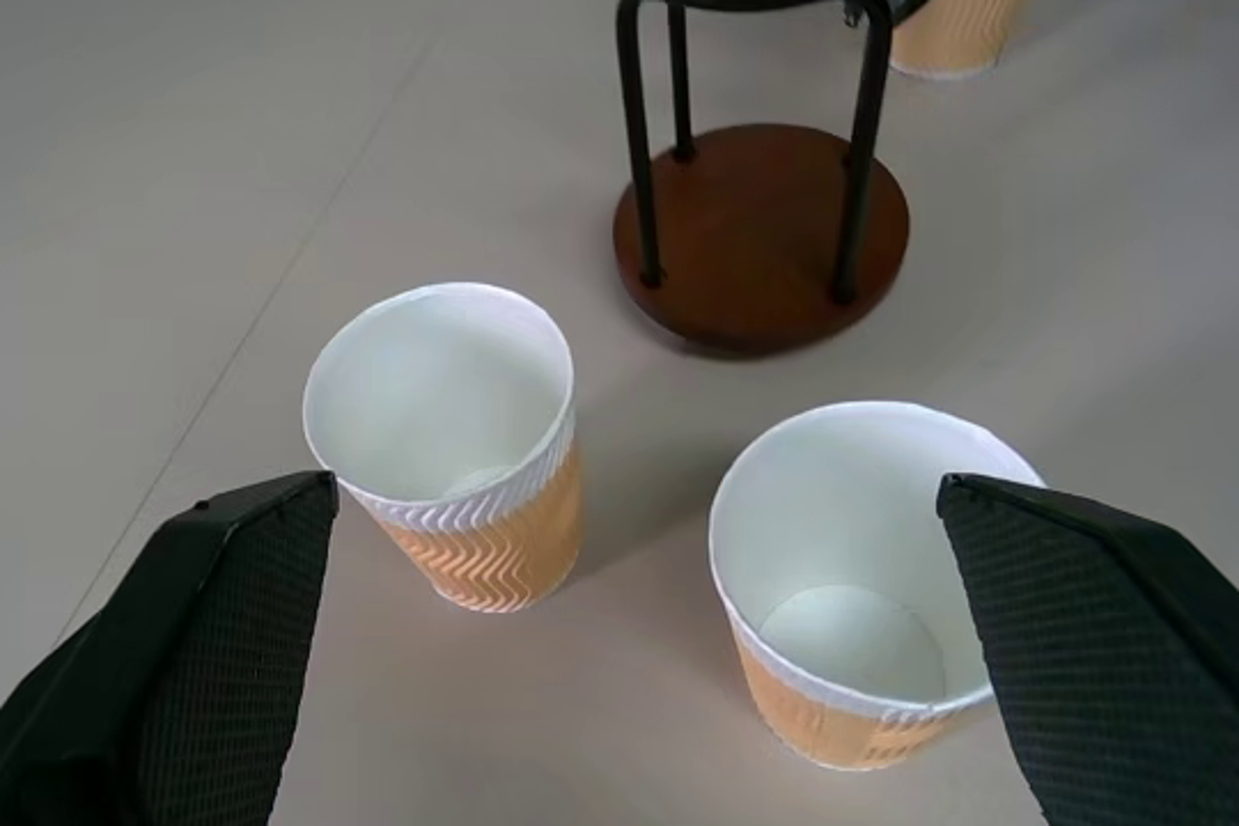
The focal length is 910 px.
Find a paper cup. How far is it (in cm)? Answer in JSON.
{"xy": [838, 579], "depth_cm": 26.3}
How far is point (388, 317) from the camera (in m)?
0.26
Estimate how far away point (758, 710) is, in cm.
26.4
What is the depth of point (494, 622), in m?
0.29
